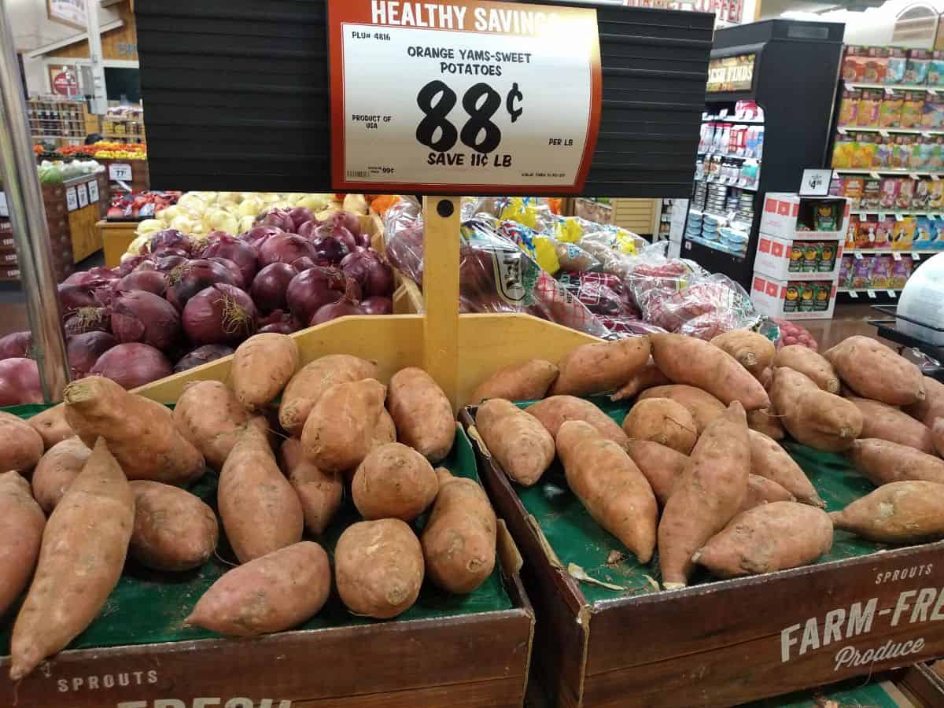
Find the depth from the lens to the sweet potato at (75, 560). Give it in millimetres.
approx. 625 millimeters

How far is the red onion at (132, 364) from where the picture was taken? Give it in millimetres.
approx. 970 millimeters

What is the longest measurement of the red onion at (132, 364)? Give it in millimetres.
approx. 90 millimeters

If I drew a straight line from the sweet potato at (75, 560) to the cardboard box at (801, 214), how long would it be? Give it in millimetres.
approx. 3266 millimeters

